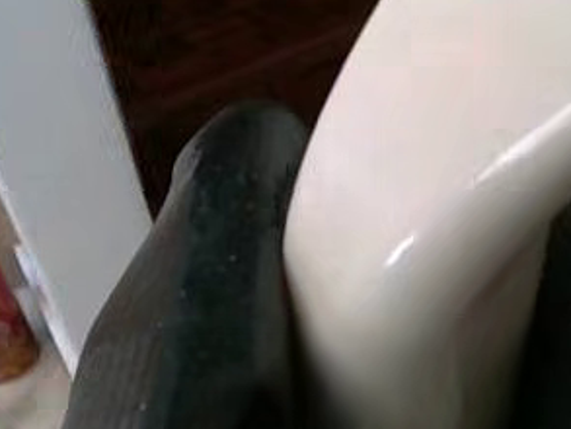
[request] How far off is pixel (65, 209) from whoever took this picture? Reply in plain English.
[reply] Depth: 35.6 inches.
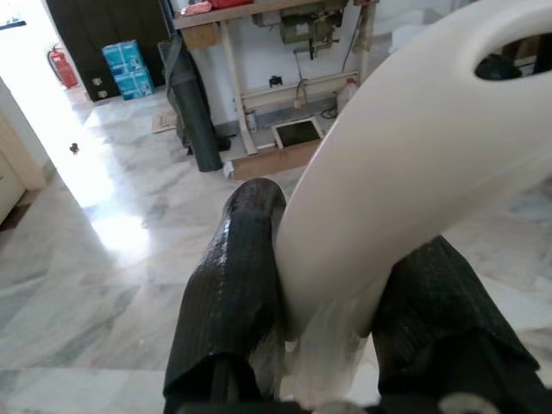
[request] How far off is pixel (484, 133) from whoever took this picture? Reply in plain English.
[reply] Depth: 2.5 inches.
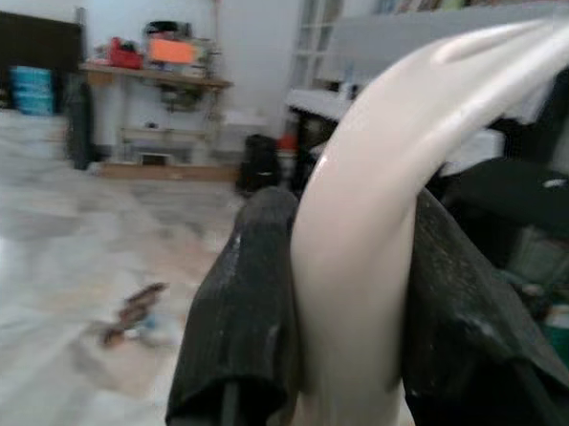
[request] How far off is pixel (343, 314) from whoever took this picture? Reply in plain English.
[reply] Depth: 2.5 inches.
